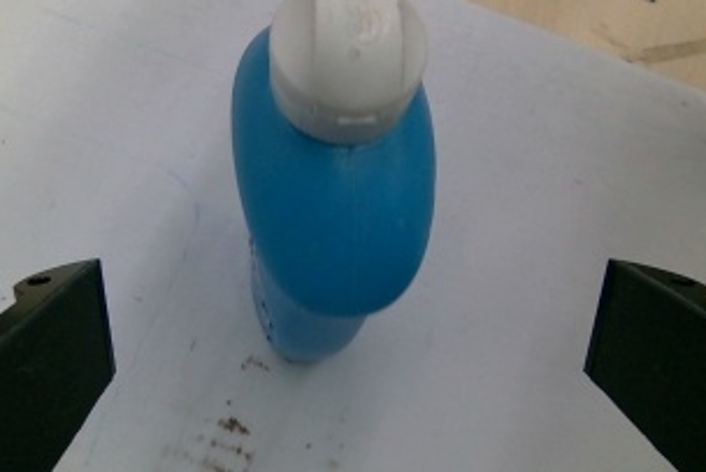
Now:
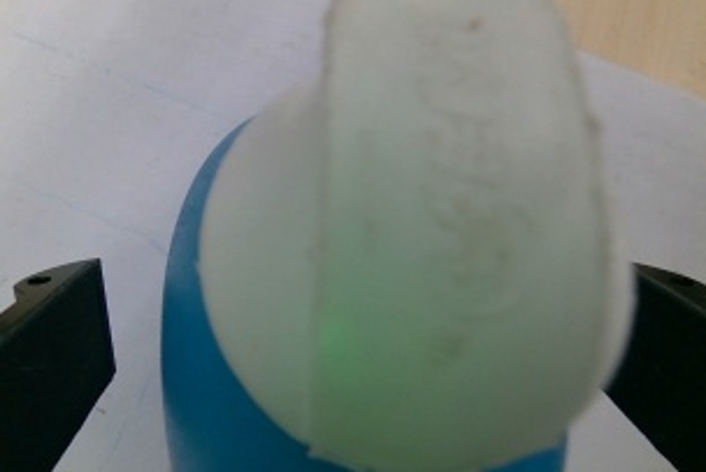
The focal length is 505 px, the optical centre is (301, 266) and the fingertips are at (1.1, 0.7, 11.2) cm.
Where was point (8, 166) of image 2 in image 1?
[47, 116]
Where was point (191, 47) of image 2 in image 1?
[191, 18]
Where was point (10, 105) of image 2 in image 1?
[45, 68]
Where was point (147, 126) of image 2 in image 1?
[160, 82]
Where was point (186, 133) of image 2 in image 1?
[192, 87]
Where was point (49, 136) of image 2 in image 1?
[80, 91]
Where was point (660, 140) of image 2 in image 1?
[565, 83]
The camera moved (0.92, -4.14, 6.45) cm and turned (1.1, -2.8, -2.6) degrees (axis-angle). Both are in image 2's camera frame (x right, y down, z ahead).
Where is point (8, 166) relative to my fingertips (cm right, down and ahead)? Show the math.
Same point in image 1: (47, 116)
Lens distortion: small
With the camera's turn undone = (47, 116) rotated by (-1.1, 2.8, 2.6) degrees = (85, 119)
Parallax in x = 85 - 8 = 77 px
Pixels from centre = 85 - 301 = -216 px
Depth = (focal length * move right - pixels from centre * move ahead) / parallax = (505 * 0.92 - (-216) * 6.45) / 77 = (464.6 - (-1393.2)) / 77 = 1857.8 / 77 = 24.1 cm
Right of the camera: about -14.1 cm
Down from the camera: about -4.8 cm
From the fingertips = (right, down, depth) - fingertips = (-14.1, -4.8, 24.1) - (1.1, 0.7, 11.2) = (-15.2, -5.5, 12.9) cm
If I closed now, would that point be between the fingertips? no
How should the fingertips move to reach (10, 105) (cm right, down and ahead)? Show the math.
Same point in image 1: (45, 68)
Lens distortion: small
With the camera's turn undone = (45, 68) rotated by (-1.1, 2.8, 2.6) degrees = (86, 73)
Parallax in x = 86 - 10 = 76 px
Pixels from centre = 86 - 301 = -215 px
Depth = (focal length * move right - pixels from centre * move ahead) / parallax = (505 * 0.92 - (-215) * 6.45) / 76 = (464.6 - (-1386.75)) / 76 = 1851.35 / 76 = 24.4 cm
Right of the camera: about -14.2 cm
Down from the camera: about -7.9 cm
From the fingertips = (right, down, depth) - fingertips = (-14.2, -7.9, 24.4) - (1.1, 0.7, 11.2) = (-15.3, -8.6, 13.2) cm
If I closed now, would that point be between the fingertips? no
